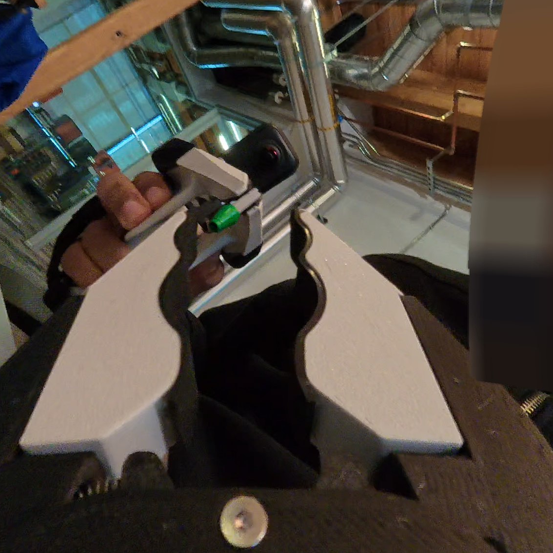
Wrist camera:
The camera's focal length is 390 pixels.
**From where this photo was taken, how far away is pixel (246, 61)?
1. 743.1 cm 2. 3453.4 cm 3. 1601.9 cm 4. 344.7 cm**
4. 344.7 cm

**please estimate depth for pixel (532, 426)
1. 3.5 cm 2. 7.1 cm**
2. 7.1 cm

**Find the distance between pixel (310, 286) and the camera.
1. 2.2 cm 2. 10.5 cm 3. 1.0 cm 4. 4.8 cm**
2. 10.5 cm

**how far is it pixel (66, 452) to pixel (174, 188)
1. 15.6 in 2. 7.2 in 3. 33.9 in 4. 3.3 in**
2. 7.2 in

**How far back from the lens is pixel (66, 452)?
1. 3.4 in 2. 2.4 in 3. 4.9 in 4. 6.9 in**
2. 2.4 in

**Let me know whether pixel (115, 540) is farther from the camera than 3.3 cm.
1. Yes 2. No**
1. Yes

